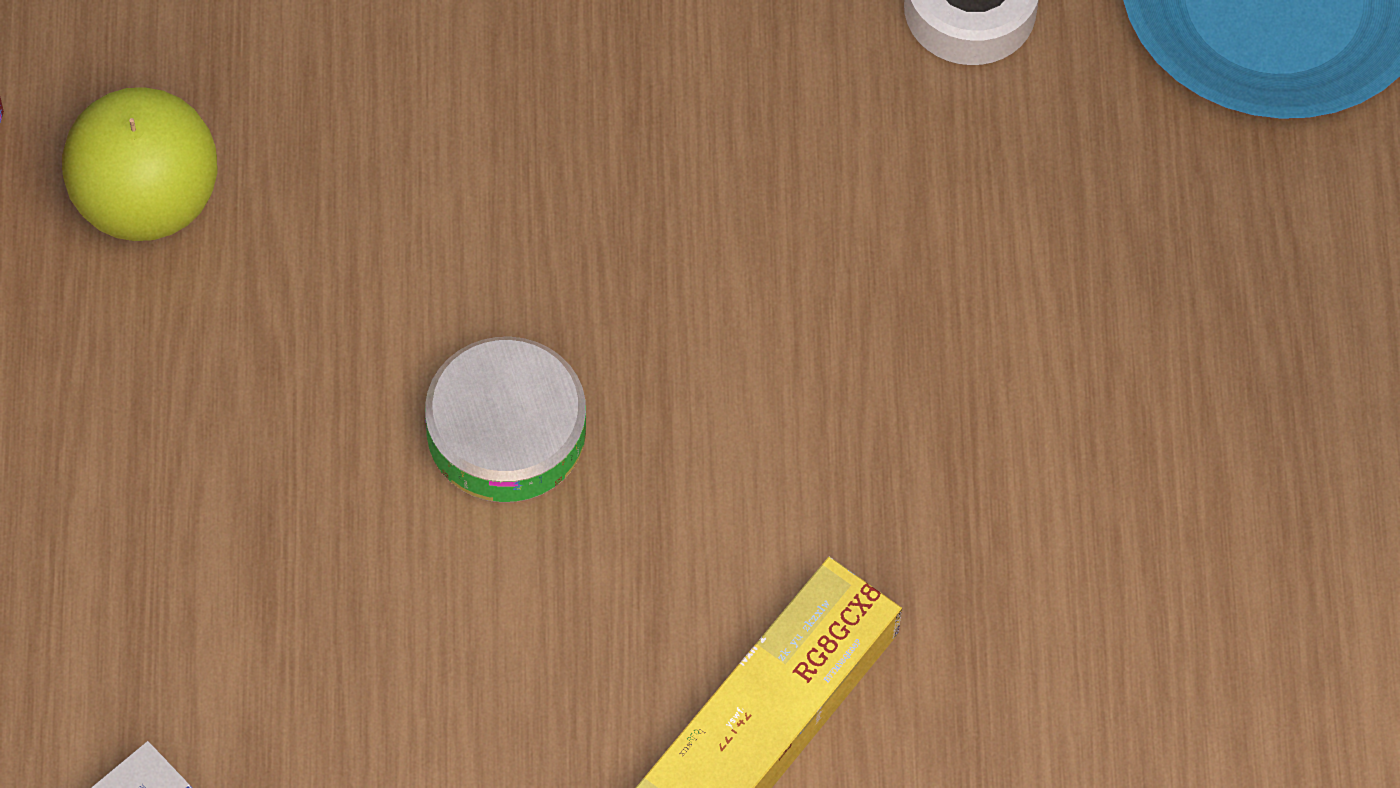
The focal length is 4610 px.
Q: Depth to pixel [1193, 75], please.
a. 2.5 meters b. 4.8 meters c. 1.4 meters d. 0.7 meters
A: a
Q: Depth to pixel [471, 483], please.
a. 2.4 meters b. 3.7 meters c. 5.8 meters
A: a
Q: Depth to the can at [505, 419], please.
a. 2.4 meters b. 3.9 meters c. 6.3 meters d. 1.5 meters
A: a
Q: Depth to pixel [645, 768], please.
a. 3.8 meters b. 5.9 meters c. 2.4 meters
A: c
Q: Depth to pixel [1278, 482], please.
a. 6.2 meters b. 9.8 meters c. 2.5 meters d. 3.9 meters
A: c
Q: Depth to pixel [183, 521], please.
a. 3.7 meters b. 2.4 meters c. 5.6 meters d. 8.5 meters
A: b
